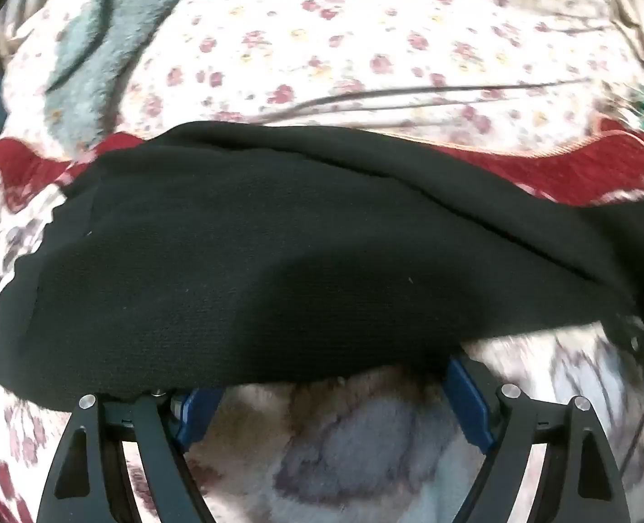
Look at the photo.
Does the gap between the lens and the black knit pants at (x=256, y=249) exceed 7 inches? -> Nope.
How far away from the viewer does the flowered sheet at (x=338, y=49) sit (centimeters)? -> About 25.5 centimeters.
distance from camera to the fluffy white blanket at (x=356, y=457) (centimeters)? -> The camera is 7.7 centimeters from the fluffy white blanket at (x=356, y=457).
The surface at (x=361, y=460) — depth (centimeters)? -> Estimated at 7.7 centimeters.
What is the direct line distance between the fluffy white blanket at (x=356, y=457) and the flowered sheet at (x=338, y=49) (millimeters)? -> Approximately 358 millimeters.
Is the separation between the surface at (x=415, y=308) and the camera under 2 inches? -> Nope.
